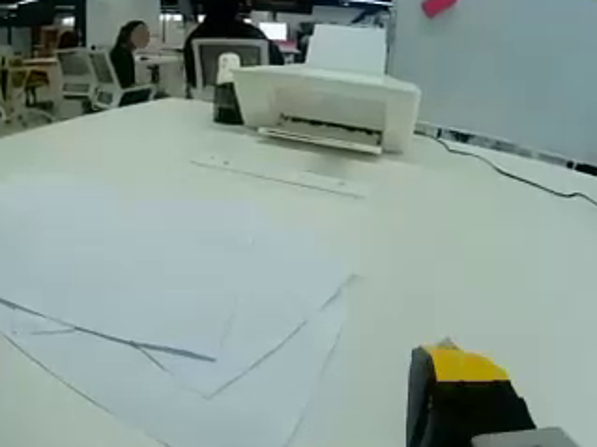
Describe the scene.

A white table in an office holds loose sheets of paper and a white printer, with a black and yellow gripper part at the lower right. Behind the table, people sit on chairs at other desks. A large whiteboard-like panel stands at the upper right.

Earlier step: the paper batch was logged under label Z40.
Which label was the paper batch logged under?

The paper batch was logged under label Z40.

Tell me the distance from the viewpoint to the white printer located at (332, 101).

32.8 inches

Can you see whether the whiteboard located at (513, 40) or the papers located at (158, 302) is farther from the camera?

The whiteboard

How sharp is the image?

Soft and low-resolution.

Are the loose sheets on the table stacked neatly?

No, they are spread out and overlap unevenly.

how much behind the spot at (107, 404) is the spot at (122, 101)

99.6 inches

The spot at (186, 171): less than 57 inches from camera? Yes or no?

Yes

